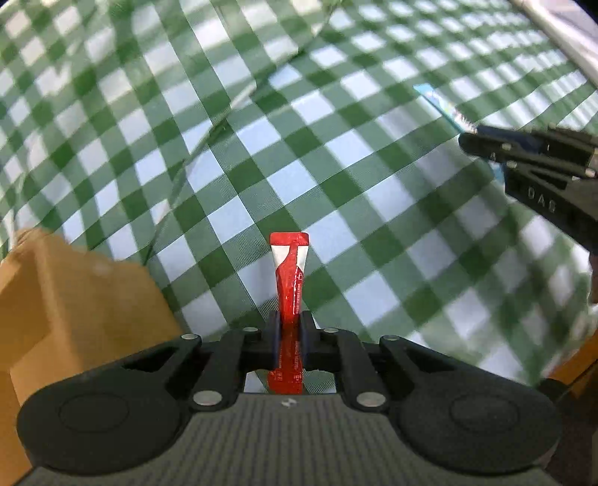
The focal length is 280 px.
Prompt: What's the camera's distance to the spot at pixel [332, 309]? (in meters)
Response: 0.191 m

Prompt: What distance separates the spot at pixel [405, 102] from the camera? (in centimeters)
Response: 22.4 cm

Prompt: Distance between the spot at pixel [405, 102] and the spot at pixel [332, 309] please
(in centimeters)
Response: 20.3 cm

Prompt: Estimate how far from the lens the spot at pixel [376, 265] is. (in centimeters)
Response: 19.4 cm

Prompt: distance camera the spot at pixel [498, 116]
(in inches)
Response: 8.3 in

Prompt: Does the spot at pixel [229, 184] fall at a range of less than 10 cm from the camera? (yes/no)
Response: no

